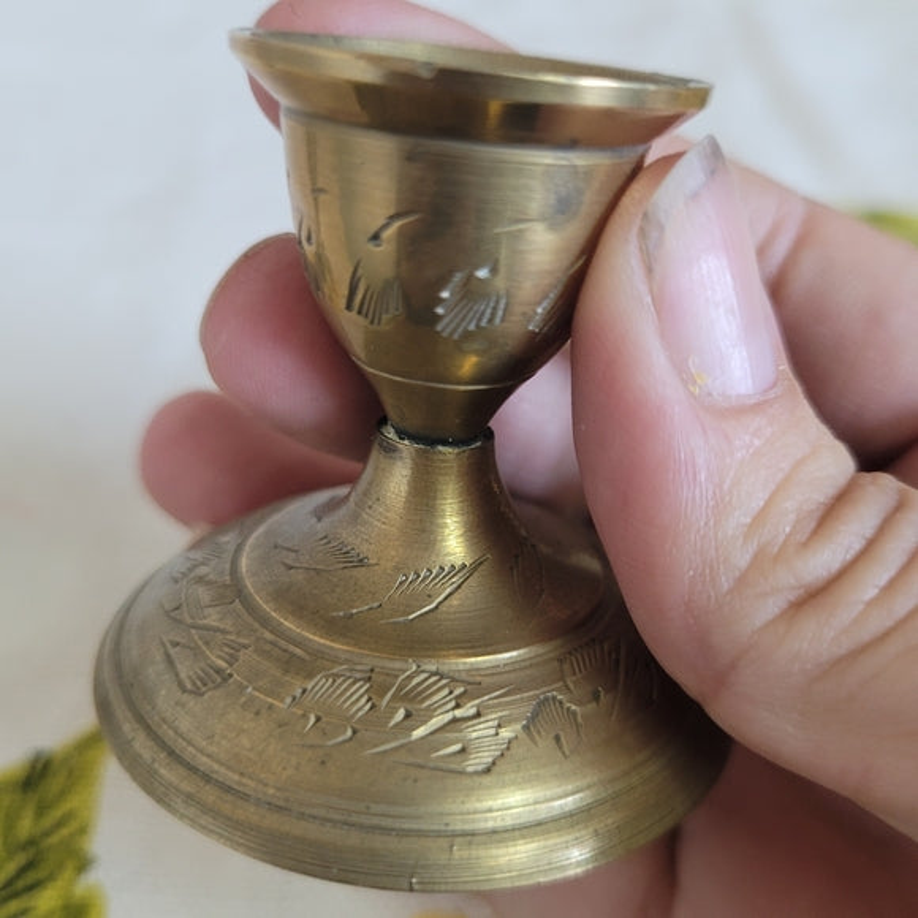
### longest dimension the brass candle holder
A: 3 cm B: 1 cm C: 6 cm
C

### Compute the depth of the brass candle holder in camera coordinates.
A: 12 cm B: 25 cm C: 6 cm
A

